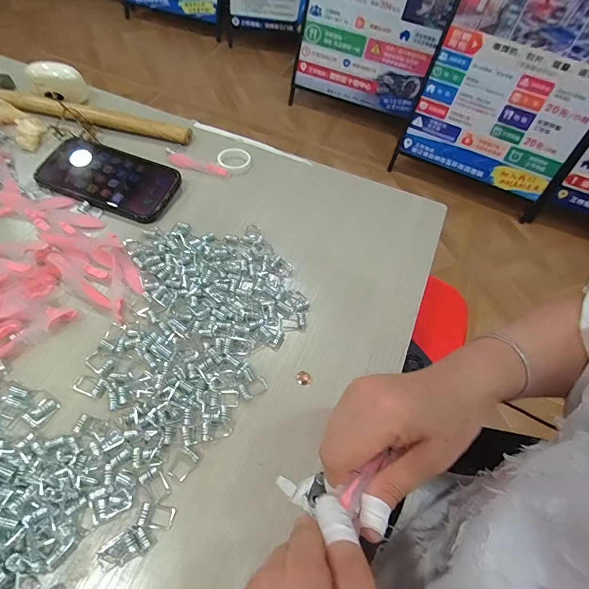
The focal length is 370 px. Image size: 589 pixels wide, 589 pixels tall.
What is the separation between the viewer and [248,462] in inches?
10.60

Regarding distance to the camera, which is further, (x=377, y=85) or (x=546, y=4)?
(x=377, y=85)

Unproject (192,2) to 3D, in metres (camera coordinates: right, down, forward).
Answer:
(-0.605, -1.715, 2.208)

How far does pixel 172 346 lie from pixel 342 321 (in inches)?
6.00

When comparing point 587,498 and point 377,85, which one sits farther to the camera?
point 377,85

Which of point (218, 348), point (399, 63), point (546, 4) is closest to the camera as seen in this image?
point (218, 348)

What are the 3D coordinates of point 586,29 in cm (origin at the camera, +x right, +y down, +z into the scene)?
(96.5, -87.5, 127.1)

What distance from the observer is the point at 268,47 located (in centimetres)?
222.2

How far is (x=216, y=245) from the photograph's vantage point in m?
0.370

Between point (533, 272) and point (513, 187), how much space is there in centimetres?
38.3

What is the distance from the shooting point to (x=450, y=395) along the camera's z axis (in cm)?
22.8

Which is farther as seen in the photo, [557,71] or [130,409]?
[557,71]

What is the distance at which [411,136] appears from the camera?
1.592 metres

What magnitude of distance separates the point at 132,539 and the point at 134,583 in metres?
0.024

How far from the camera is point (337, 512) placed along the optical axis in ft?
0.595

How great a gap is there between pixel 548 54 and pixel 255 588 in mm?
1747

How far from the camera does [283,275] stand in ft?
1.190

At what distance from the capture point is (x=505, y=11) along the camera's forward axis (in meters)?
1.297

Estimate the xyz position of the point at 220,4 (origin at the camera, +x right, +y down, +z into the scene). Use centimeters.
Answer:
(-42.5, -166.5, 215.8)

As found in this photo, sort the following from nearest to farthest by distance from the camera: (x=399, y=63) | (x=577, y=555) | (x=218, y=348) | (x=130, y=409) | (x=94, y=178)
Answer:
(x=577, y=555), (x=130, y=409), (x=218, y=348), (x=94, y=178), (x=399, y=63)

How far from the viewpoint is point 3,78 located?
1.623ft

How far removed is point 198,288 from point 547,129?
161.3 cm

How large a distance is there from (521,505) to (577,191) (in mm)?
1704
